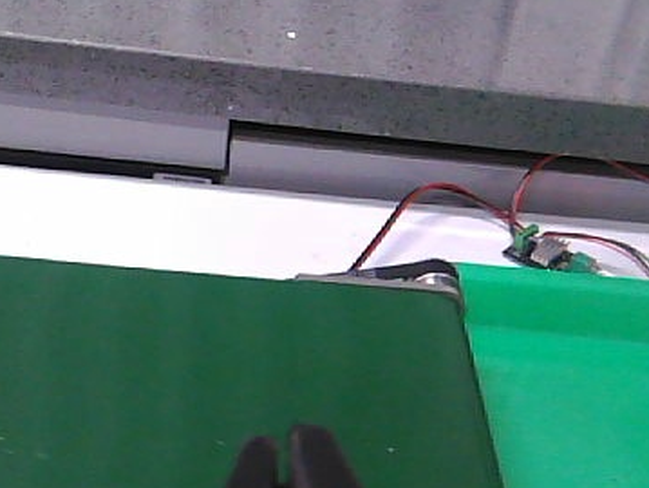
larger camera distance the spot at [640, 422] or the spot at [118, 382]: The spot at [640, 422].
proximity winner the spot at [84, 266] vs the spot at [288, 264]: The spot at [84, 266].
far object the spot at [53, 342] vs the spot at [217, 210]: The spot at [217, 210].
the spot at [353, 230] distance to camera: 57 cm.
